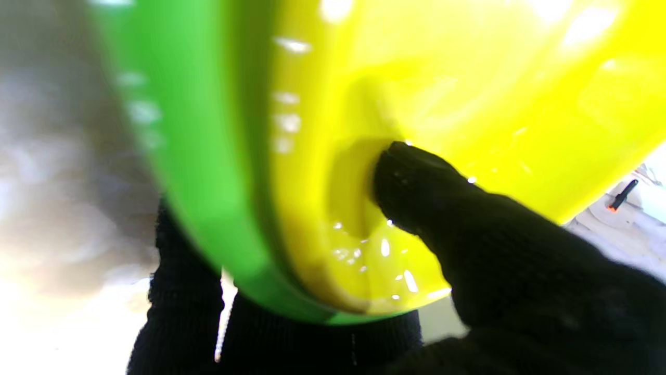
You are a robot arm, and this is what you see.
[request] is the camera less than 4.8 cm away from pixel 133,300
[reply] Nope
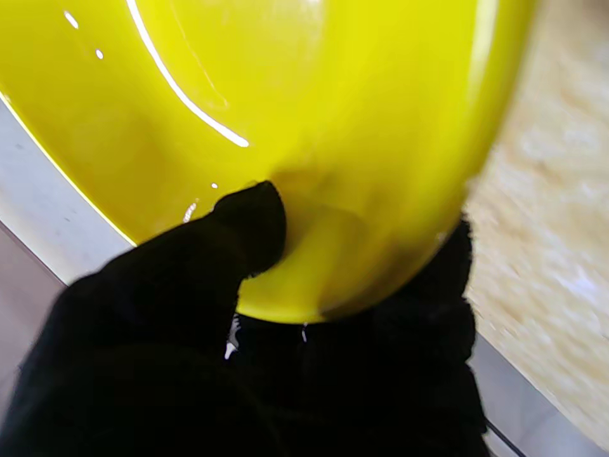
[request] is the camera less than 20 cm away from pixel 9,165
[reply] Nope
